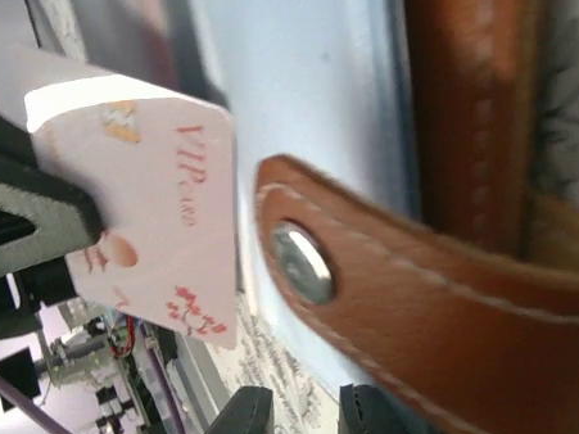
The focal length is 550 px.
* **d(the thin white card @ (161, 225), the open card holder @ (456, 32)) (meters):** 0.101
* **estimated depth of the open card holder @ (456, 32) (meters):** 0.051
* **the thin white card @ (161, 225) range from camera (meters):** 0.138
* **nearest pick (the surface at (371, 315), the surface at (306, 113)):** surface at (371, 315)
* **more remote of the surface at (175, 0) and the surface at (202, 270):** surface at (202, 270)
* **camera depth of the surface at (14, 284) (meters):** 0.362
